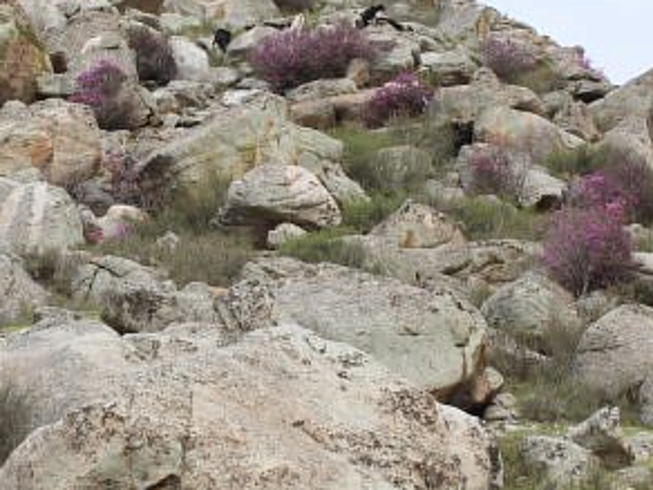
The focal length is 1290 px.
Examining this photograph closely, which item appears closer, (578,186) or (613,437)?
(613,437)

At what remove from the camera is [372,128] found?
21.5 metres

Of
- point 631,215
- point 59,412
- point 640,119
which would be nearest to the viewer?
point 59,412

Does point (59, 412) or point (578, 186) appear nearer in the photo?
point (59, 412)

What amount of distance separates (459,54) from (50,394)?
737 inches

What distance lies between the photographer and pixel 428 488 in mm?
6400

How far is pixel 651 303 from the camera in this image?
45.9 feet

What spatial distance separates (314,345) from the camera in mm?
7053

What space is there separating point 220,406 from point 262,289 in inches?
151

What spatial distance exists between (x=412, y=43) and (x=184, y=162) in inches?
403

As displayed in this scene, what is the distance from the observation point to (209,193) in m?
16.6

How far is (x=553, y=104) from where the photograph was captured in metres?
23.6

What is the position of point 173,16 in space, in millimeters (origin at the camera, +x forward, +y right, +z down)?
(27795, -3334, -4973)

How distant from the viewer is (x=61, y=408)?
7821 mm

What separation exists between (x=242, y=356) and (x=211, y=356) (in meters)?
0.17

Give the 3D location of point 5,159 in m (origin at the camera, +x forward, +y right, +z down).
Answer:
(16.53, -4.19, -1.11)

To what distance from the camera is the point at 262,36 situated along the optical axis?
25.7 meters

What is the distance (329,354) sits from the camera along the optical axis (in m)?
7.02

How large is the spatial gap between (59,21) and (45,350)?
1670cm

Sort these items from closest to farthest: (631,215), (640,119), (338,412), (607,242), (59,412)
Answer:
(338,412) → (59,412) → (607,242) → (631,215) → (640,119)

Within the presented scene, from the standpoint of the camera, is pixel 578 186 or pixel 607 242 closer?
pixel 607 242

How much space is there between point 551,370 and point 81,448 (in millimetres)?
6762

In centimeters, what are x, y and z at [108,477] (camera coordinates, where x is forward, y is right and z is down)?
(545, -93, 99)
